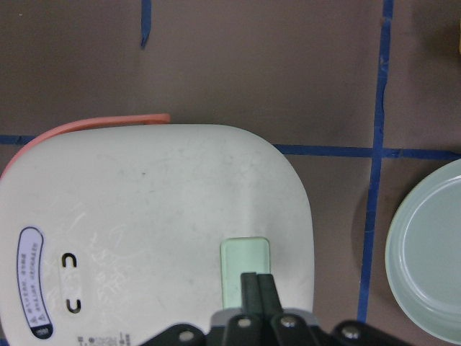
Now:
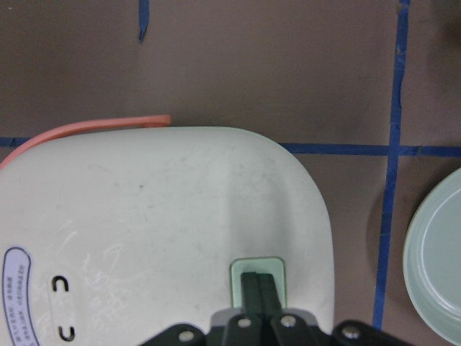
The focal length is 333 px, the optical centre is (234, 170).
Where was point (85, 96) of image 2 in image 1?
[89, 97]
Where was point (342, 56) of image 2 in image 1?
[329, 64]
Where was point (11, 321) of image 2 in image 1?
[24, 294]
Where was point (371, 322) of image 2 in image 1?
[356, 315]
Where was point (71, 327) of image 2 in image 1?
[78, 300]
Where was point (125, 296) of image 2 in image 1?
[127, 271]
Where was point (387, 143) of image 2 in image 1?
[371, 146]
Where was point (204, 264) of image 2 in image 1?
[197, 243]
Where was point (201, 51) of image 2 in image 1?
[199, 58]
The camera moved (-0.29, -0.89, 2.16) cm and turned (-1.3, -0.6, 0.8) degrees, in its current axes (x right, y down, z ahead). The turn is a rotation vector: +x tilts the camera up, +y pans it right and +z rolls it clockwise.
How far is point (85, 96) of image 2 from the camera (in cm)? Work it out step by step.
In image 1: (89, 97)
Lens distortion: small
Corrected for the turn = (89, 97) rotated by (1.3, 0.6, -0.8) degrees = (91, 91)
Disparity in x = 91 - 85 = 6 px, too small to triangulate
Depth by eye ≈ 33.1 cm
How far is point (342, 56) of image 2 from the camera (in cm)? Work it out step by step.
In image 1: (329, 64)
Lens distortion: small
Corrected for the turn = (329, 64) rotated by (1.3, 0.6, -0.8) degrees = (332, 54)
Disparity in x = 332 - 342 = -10 px
Pixels from centre = 332 - 234 = 98 px
Depth = (focal length × move right - pixels from centre × move ahead) / disparity = (333 × (-0.29) - 98 × 2.16) / (-10) = (-96.57 - 211.68) / (-10) = -308.25 / (-10) = 30.8 cm
